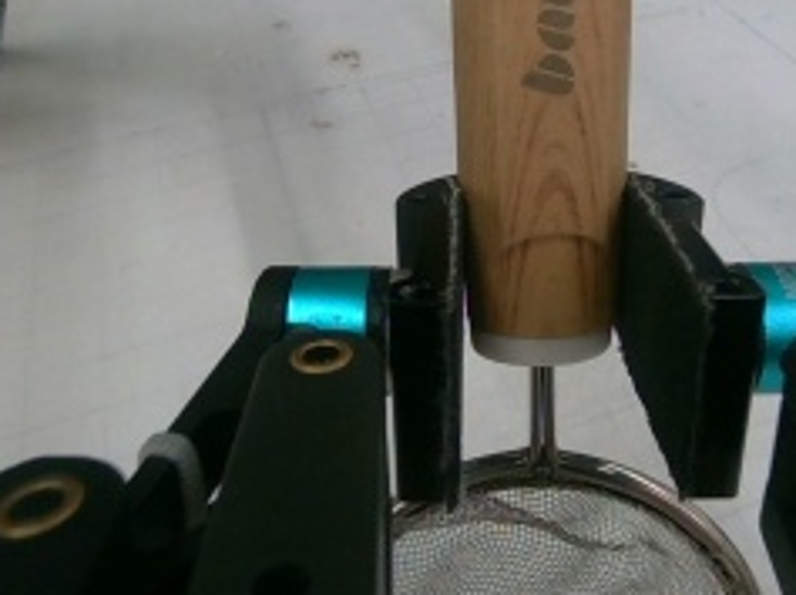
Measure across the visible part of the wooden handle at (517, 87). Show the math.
Real span: about 2.1 cm
Opposite edges: (458, 87), (626, 87)
Apparent span = 626 - 458 = 168 px
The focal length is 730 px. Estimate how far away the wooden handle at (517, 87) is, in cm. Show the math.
Depth = focal length * real span / apparent span = 730 * 2.1 / 168 = 9.1 cm
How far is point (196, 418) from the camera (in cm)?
6.8
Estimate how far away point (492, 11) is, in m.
0.089
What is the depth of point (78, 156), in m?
0.319
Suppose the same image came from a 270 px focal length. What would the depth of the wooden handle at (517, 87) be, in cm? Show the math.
Depth = focal length * real span / apparent span = 270 * 2.1 / 168 = 3.4 cm
